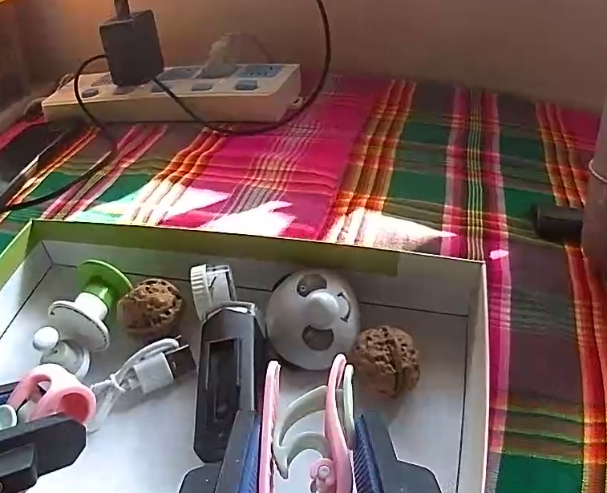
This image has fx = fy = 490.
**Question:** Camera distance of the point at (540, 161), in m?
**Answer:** 0.336

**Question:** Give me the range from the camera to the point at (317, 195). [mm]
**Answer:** 311

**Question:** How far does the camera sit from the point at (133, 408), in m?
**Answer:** 0.197

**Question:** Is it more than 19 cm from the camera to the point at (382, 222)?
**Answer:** yes

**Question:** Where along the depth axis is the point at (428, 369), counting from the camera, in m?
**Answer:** 0.202

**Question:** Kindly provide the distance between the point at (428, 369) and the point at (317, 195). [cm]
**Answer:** 14.5

